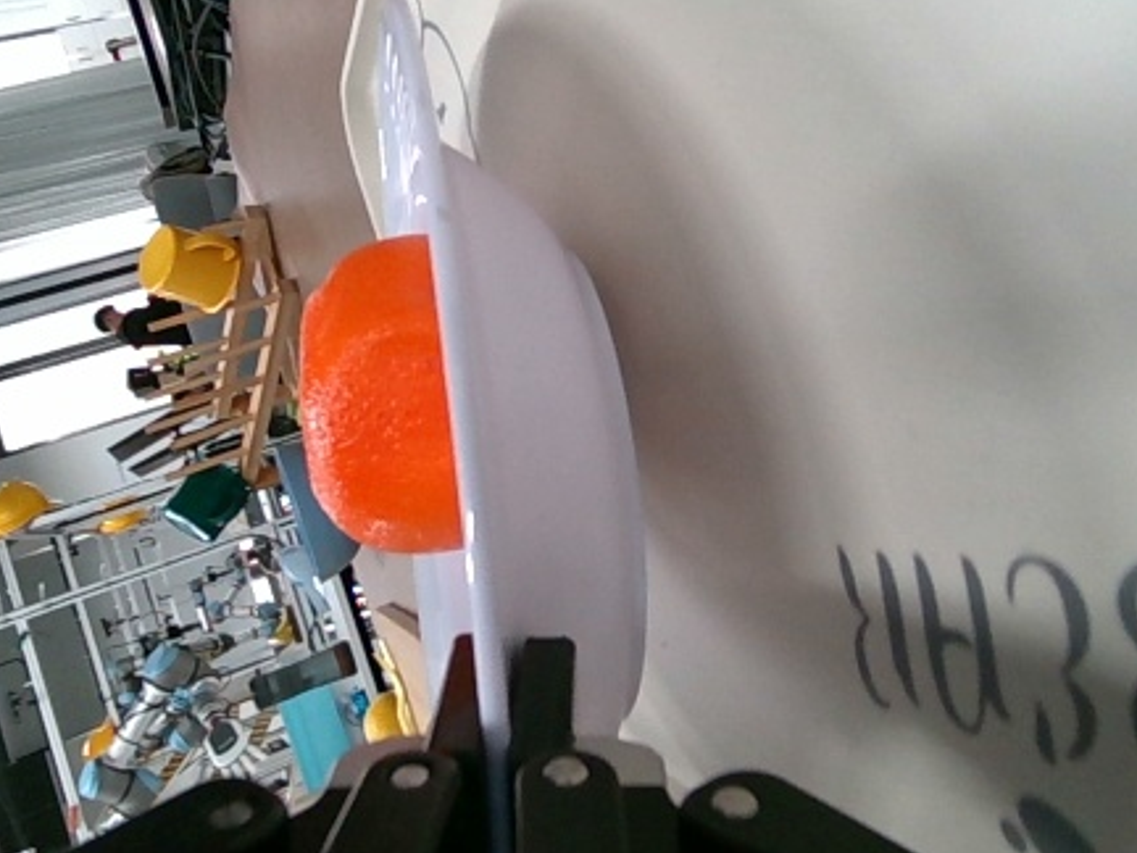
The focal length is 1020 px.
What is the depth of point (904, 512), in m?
0.156
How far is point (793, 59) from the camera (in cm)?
14.9
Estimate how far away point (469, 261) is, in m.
0.165
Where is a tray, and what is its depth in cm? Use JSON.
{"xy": [996, 80], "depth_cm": 11.5}
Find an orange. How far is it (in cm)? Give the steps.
Location: (385, 390)
Endpoints: (355, 252), (392, 552)
Span in pixels = sqrt((392 - 355)^2 + (552 - 252)^2) = 302 px
Real span ≈ 6.7 cm
Distance = focal length * real span / span in pixels = 1020 * 6.7 / 302 = 22.6 cm
